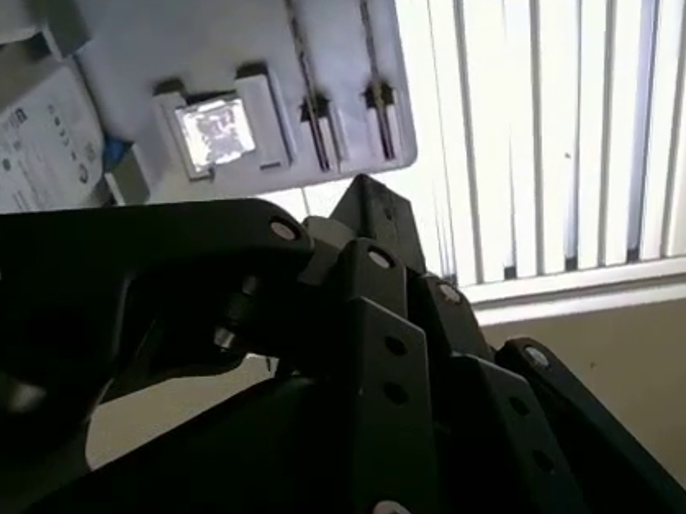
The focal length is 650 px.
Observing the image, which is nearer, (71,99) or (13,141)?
(13,141)

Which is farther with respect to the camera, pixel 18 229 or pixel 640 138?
pixel 640 138

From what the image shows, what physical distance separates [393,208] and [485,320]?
310 millimetres

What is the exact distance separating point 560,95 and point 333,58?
129 mm

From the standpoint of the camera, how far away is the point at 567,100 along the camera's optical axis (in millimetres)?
360

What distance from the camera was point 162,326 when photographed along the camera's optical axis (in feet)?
0.32

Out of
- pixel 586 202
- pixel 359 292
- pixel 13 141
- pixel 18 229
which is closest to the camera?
pixel 18 229

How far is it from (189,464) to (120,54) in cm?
31.7

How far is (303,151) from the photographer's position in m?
0.37

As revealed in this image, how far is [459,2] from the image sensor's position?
0.33 m

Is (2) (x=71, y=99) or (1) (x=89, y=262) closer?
(1) (x=89, y=262)

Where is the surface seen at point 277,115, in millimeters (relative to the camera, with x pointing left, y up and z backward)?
(36, 78, -354)

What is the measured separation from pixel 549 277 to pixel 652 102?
0.417 feet

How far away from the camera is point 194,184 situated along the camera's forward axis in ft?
1.24

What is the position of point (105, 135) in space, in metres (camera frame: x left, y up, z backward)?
(0.134, 0.069, -0.364)

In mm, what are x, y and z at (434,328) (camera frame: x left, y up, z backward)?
(-16, -12, -114)

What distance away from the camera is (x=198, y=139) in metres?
0.36

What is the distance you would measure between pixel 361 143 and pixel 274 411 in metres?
0.30

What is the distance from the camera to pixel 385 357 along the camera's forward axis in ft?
0.29

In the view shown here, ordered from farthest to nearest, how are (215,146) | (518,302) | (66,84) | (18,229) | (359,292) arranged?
(518,302)
(215,146)
(66,84)
(359,292)
(18,229)

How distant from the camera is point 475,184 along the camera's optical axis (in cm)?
38.9

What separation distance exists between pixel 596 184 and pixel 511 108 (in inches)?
2.95

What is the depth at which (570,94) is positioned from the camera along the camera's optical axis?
358mm
